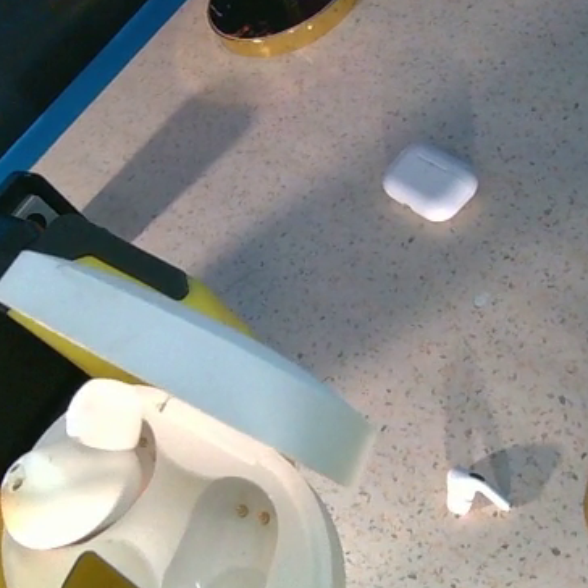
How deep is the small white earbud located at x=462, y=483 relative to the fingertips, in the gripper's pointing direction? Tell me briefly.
Estimated 16.4 centimetres.
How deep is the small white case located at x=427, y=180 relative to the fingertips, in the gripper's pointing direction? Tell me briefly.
Estimated 32.2 centimetres.
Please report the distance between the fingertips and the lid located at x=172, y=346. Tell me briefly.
2.8 centimetres in a straight line.
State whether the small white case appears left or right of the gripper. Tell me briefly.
I'm going with right.
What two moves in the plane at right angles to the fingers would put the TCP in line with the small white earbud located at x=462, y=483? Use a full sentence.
The offset is 9.0 centimetres to the right and 17.5 centimetres down.
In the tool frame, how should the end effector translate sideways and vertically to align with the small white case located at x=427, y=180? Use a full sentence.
It's 9.3 centimetres to the right and 7.1 centimetres down in the gripper's frame.
